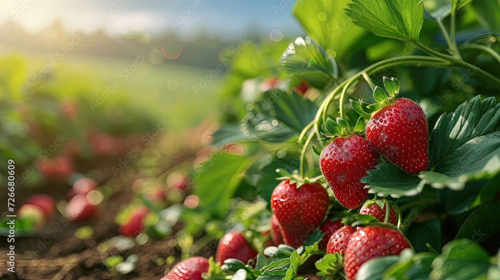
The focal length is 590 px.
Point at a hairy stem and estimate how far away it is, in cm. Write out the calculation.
Position in the image: (453, 35)
Edges: (451, 9), (457, 58)
Apparent span = sqrt((457 - 451)^2 + (58 - 9)^2) = 49 px
Physical span ≈ 2.5 cm
Distance = focal length * physical span / apparent span = 590 * 2.5 / 49 = 30.1 cm
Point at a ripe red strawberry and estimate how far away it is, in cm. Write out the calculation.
Position in the image: (396, 128)
Edges: (375, 87), (420, 171)
Apparent span = sqrt((420 - 375)^2 + (171 - 87)^2) = 95 px
Physical span ≈ 4.1 cm
Distance = focal length * physical span / apparent span = 590 * 4.1 / 95 = 25.5 cm
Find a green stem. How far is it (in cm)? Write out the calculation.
Position in the image: (390, 64)
Edges: (324, 106), (447, 62)
Apparent span = sqrt((447 - 324)^2 + (106 - 62)^2) = 131 px
Physical span ≈ 6.3 cm
Distance = focal length * physical span / apparent span = 590 * 6.3 / 131 = 28.4 cm
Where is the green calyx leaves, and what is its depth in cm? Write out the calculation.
Position in the image: (378, 97)
Edges: (356, 112), (399, 83)
Apparent span = sqrt((399 - 356)^2 + (112 - 83)^2) = 52 px
Physical span ≈ 2.3 cm
Distance = focal length * physical span / apparent span = 590 * 2.3 / 52 = 26.1 cm
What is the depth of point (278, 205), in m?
0.29
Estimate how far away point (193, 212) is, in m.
0.42
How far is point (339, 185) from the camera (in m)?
0.26
